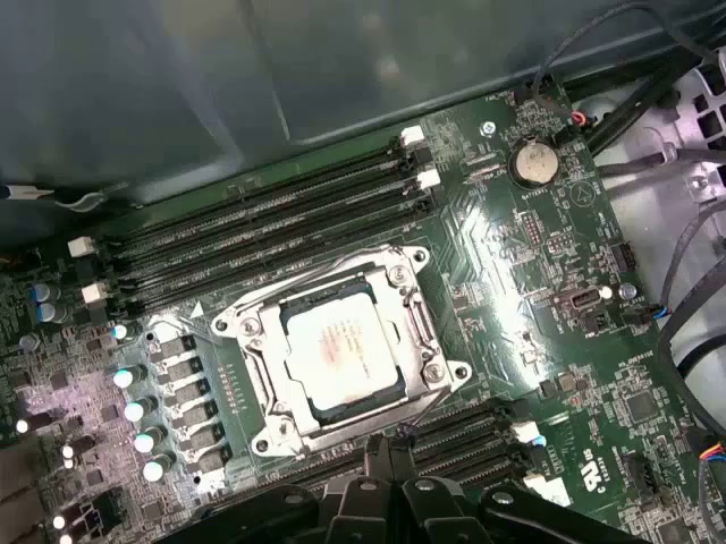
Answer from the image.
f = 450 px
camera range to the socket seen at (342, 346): 19.8 cm
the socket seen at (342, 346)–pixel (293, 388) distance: 2.8 cm
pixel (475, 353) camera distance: 20.7 cm
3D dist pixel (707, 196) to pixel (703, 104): 4.6 cm
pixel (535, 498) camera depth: 9.9 cm
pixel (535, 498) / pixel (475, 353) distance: 10.9 cm
